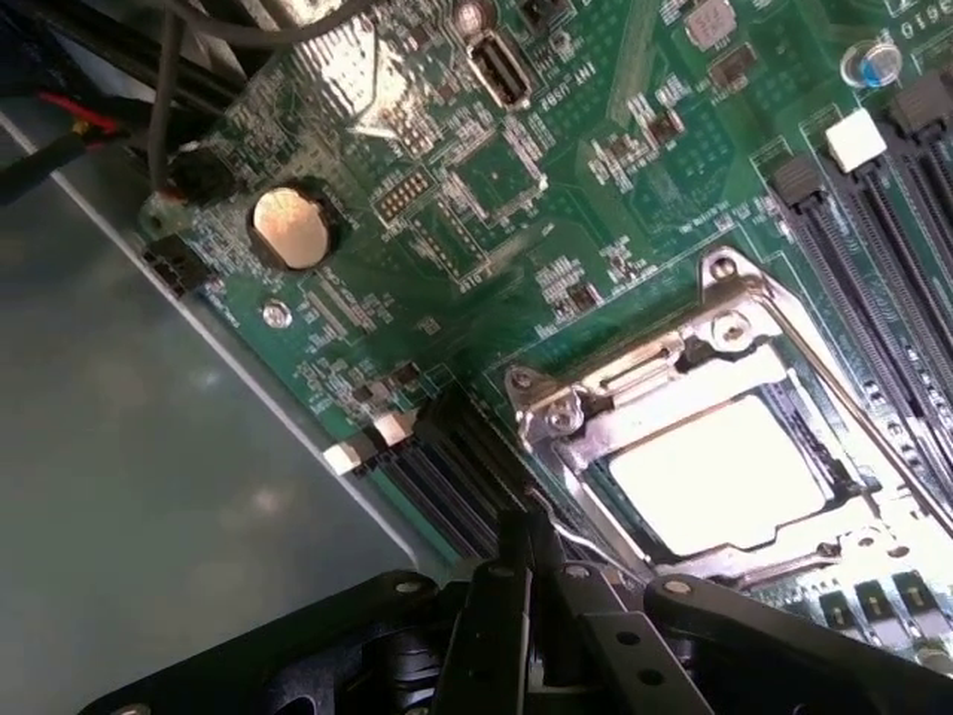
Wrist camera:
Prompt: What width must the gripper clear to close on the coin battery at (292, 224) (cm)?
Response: around 2.1 cm

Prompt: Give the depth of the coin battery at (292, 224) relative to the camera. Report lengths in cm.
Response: around 14.2 cm

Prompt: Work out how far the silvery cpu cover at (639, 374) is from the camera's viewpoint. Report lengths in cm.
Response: around 13.9 cm

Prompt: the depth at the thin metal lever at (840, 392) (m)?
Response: around 0.134 m

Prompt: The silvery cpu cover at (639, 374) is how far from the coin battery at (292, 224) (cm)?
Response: around 9.1 cm

